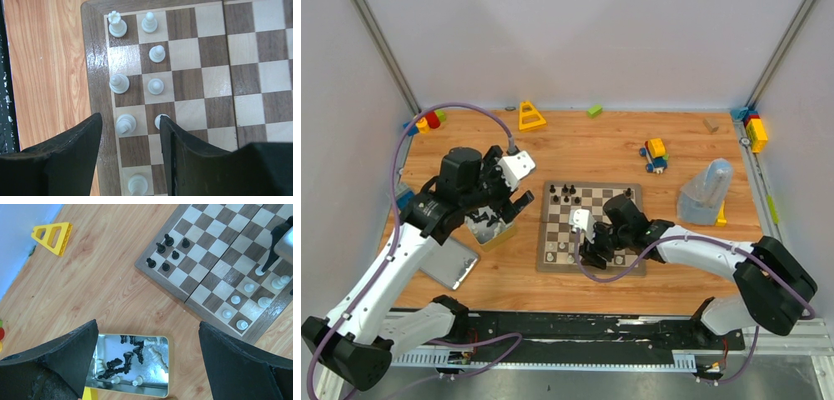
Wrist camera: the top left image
Relative to the gripper, the board at pixel (209,61) is on the right.
The approach depth from the fingertips to the board at pixel (209,61) is about 5.8 centimeters.
